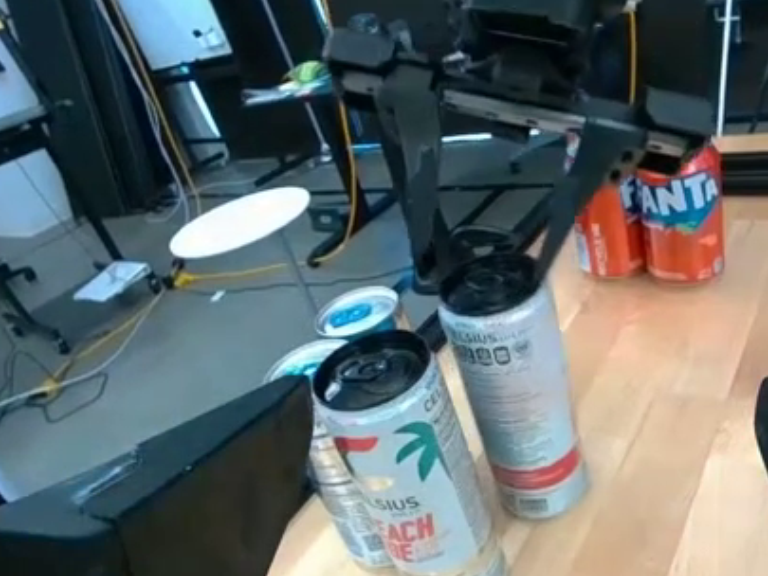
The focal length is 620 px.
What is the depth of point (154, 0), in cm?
486.6
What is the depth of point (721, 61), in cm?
105.8
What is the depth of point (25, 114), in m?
2.988
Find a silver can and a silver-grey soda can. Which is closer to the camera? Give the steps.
Silver can: at (497, 302), depth ≈ 30.2 cm
Silver-grey soda can: at (384, 406), depth ≈ 25.7 cm
Depths: 25.7 < 30.2
Closer to the camera: silver-grey soda can
